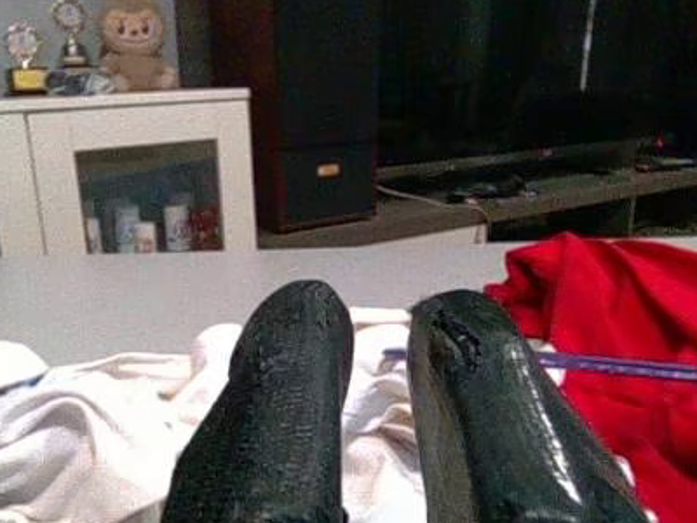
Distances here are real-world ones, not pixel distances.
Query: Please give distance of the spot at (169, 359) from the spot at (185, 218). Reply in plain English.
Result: Roughly 89.4 centimeters.
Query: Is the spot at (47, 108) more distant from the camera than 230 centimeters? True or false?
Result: False.
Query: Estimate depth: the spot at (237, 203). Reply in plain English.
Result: The depth is 125.8 centimeters.
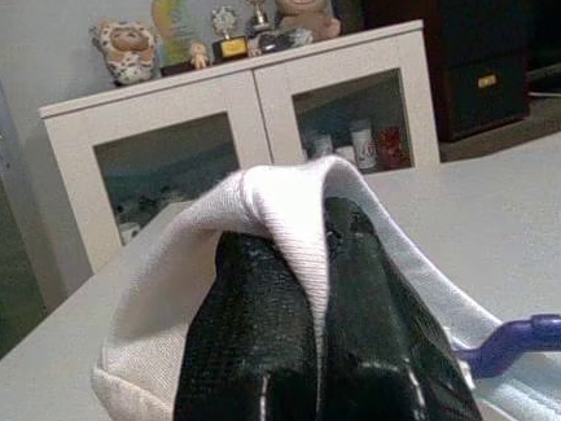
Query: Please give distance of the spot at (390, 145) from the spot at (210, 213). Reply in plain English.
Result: Roughly 110.2 centimeters.
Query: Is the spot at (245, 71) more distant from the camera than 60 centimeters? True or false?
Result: True.
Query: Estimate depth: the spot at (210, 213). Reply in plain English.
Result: The depth is 8.4 centimeters.
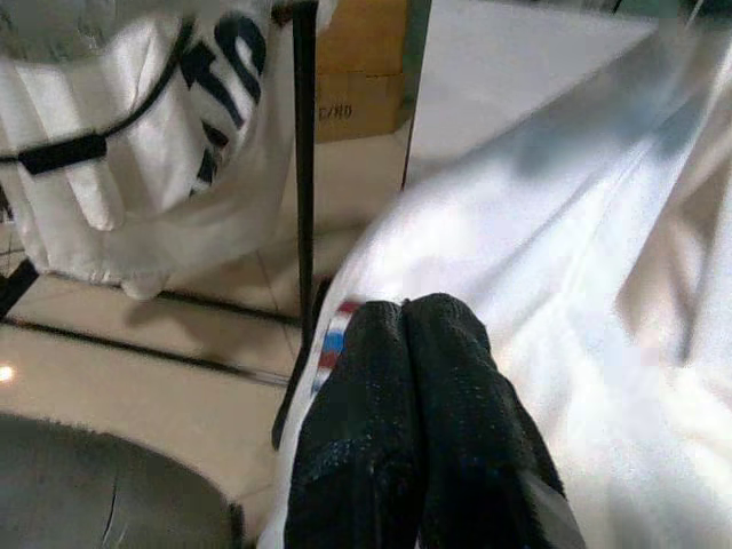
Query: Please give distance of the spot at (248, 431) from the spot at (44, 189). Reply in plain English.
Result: Roughly 52.1 centimeters.
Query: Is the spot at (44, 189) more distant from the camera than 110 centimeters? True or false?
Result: False.
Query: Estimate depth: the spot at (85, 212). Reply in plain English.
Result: The depth is 48.4 centimeters.
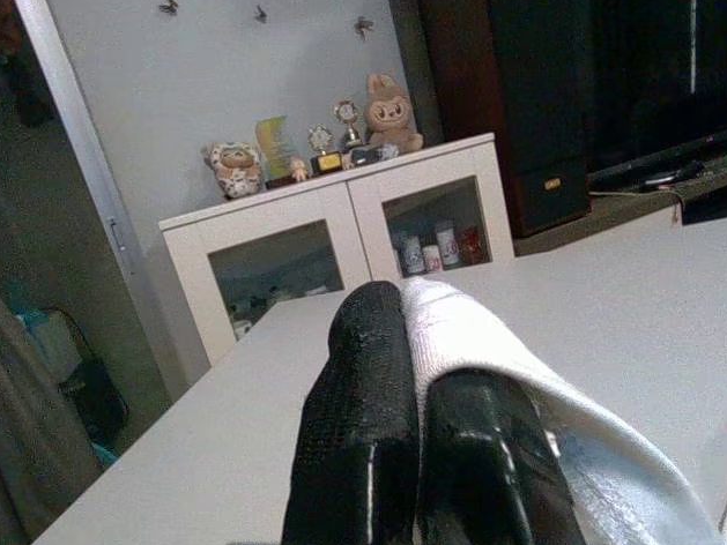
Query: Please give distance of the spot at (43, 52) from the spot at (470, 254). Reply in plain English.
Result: Roughly 113.6 centimeters.
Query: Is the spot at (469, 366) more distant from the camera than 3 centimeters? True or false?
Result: True.
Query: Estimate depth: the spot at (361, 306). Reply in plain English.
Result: The depth is 8.5 centimeters.
